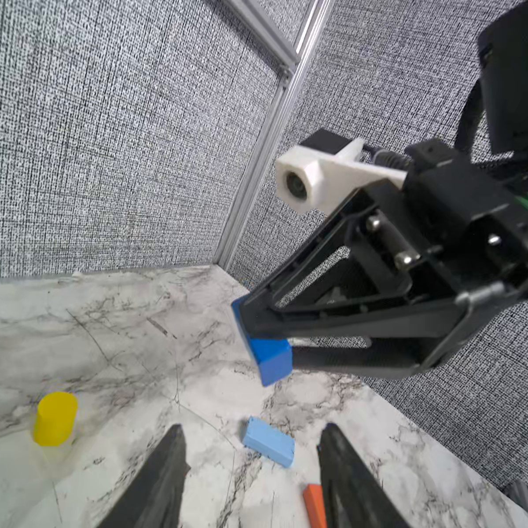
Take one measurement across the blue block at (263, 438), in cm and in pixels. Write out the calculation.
Actual span ≈ 6.0 cm
Edges: (246, 429), (293, 454)
Span in the image = √((293 - 246)² + (454 - 429)²) = 53 px
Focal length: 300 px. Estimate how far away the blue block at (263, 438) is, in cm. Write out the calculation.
Distance from the camera = focal length × actual span / span in the image = 300 × 6.0 / 53 = 34.0 cm
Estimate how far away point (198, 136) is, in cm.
58.3
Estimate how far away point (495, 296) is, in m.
0.10
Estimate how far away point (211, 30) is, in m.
0.50
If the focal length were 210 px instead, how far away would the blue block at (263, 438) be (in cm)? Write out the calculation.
Distance from the camera = focal length × actual span / span in the image = 210 × 6.0 / 53 = 23.8 cm
